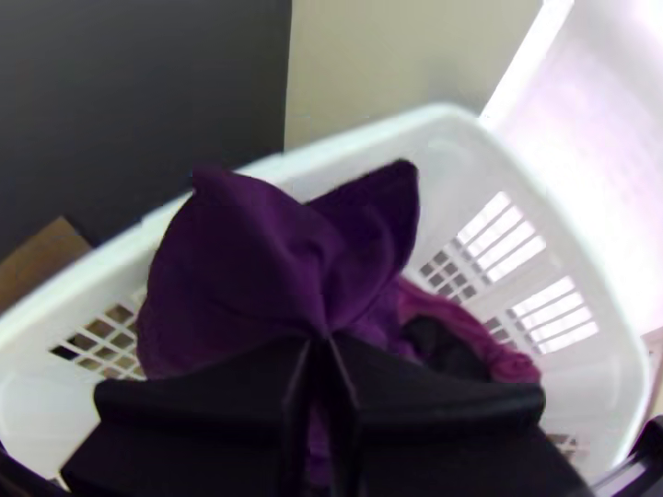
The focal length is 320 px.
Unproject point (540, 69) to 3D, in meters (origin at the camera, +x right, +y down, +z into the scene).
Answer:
(0.297, -0.252, 0.321)

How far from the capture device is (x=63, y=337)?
15.8 cm

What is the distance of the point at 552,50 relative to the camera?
28.7 cm

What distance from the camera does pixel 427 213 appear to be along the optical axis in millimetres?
387

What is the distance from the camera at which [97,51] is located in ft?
1.350

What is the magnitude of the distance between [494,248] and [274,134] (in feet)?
2.787

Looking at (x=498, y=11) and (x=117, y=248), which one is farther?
(x=498, y=11)

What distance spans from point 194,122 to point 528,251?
2.675ft

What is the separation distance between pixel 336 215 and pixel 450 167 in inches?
10.03

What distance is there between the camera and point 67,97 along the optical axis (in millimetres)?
437

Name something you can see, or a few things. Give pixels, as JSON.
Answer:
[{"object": "bunched dark purple cloth", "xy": [252, 258]}]

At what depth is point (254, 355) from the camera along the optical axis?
72mm

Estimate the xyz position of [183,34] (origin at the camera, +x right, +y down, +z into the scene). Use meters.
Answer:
(-0.318, -0.475, 0.526)

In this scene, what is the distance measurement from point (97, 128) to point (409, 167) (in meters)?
0.761

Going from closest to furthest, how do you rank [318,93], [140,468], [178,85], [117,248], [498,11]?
[140,468] → [117,248] → [498,11] → [178,85] → [318,93]

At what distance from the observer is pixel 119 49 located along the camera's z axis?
17.63 inches

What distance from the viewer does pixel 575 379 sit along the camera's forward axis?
278 millimetres

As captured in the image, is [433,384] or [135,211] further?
[135,211]
